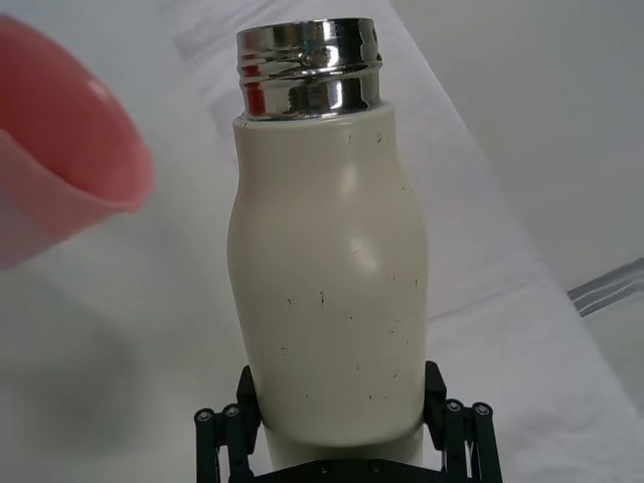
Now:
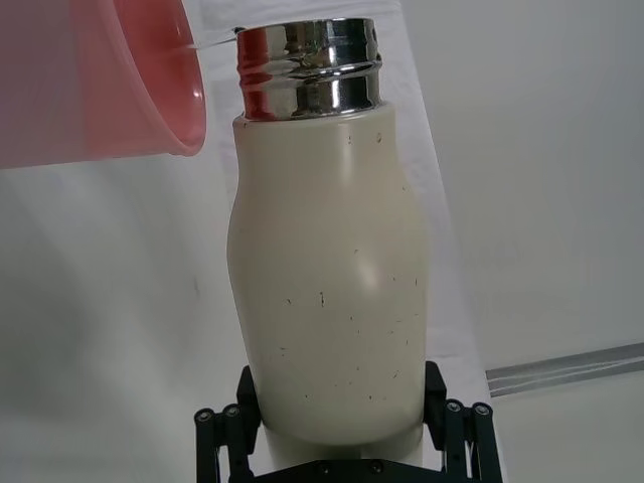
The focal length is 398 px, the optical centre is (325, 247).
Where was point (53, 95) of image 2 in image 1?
out of view
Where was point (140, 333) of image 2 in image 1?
[196, 357]
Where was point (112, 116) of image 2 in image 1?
[49, 205]
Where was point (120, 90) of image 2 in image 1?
[41, 183]
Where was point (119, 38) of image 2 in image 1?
[17, 146]
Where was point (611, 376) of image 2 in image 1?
out of view
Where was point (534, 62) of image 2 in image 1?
out of view
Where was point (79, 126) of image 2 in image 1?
[32, 220]
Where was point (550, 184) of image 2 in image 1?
[584, 71]
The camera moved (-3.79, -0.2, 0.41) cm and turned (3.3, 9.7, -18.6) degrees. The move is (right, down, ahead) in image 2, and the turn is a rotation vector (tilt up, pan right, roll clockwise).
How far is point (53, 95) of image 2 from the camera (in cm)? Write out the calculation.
Same point in image 1: out of view, so can't triangulate
Depth by eye ≈ 9.1 cm
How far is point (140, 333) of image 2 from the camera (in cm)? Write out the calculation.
Same point in image 1: (196, 357)
Lens distortion: small
With the camera's turn undone = (196, 357) rotated by (-3.3, -9.7, 18.6) degrees = (79, 328)
Parallax in x = 79 - 140 = -61 px
Pixels from centre = 79 - 325 = -246 px
Depth = (focal length · move right - pixels from centre · move ahead) / parallax = (398 · (-3.79) - (-246) · 0.41) / (-61) = (-1508.42 - (-100.86)) / (-61) = -1407.56 / (-61) = 23.1 cm
